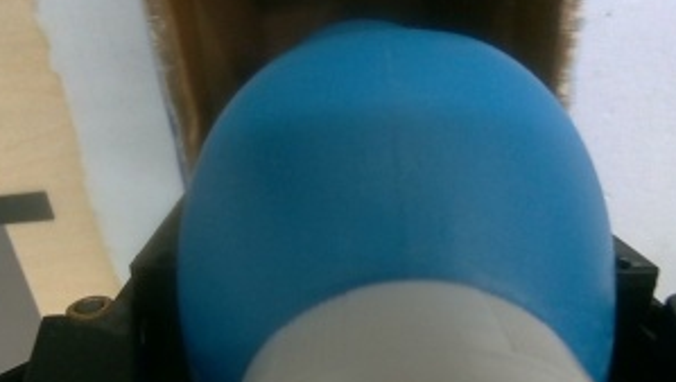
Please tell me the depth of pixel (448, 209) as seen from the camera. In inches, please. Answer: That's 2.9 in.
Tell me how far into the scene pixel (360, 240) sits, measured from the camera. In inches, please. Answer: Looks like 2.9 in.
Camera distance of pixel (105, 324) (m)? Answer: Maybe 0.077 m.
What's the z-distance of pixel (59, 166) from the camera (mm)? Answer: Roughly 318 mm from the viewpoint.
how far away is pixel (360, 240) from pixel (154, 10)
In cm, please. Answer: Best guess: 7.9 cm.
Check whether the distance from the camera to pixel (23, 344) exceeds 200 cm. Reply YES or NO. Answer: NO
